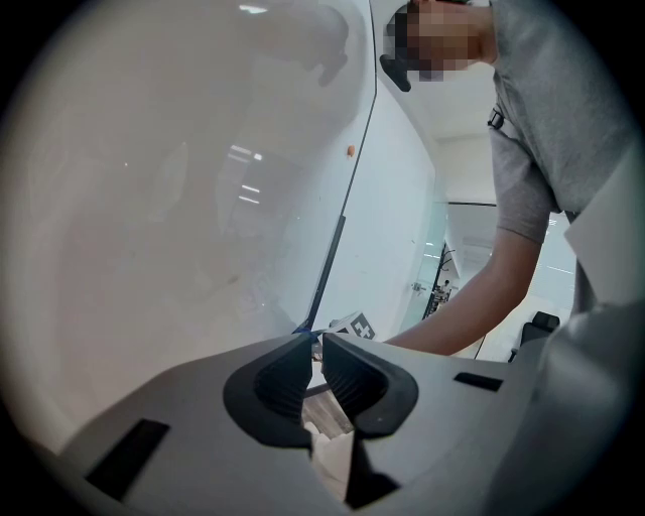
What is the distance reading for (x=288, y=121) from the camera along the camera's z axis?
117mm

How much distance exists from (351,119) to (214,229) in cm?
37.4

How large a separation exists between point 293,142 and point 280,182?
0.048 meters

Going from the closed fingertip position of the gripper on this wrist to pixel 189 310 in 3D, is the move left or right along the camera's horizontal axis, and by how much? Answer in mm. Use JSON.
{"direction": "left", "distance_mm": 106}

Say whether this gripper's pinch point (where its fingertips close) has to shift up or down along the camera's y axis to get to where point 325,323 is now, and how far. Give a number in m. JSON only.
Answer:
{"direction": "down", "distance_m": 0.308}

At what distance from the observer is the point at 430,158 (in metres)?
1.403

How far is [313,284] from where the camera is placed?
0.402 m

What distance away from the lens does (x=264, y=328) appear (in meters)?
0.208

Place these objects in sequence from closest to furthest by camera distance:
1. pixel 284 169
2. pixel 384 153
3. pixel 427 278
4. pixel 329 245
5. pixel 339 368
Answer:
pixel 339 368
pixel 284 169
pixel 329 245
pixel 384 153
pixel 427 278

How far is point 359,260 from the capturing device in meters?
0.886

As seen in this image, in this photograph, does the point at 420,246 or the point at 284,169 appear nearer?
the point at 284,169

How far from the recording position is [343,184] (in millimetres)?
373

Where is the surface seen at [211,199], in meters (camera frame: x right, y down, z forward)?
(-0.073, -0.039, 0.083)

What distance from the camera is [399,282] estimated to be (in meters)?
1.269

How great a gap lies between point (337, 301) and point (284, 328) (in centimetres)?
58.2

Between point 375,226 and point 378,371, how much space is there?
95.8cm

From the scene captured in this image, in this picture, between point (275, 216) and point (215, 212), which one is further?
point (275, 216)

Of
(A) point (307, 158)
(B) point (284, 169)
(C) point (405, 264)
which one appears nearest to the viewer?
(B) point (284, 169)

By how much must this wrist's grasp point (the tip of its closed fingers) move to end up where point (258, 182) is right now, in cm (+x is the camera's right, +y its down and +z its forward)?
(-6.3, -12.0, 0.8)

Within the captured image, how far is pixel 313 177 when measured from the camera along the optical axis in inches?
8.35

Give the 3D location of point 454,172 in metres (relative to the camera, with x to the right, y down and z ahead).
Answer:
(1.975, -1.292, 1.664)

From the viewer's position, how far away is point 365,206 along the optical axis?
32.86 inches

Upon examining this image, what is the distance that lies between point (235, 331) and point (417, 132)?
208.7 centimetres

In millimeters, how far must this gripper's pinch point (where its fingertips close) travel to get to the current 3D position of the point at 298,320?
288

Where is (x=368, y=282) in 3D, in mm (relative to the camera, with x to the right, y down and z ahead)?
(310, 161, 986)

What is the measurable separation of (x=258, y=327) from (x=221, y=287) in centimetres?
10.3

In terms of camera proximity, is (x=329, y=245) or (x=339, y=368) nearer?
(x=339, y=368)
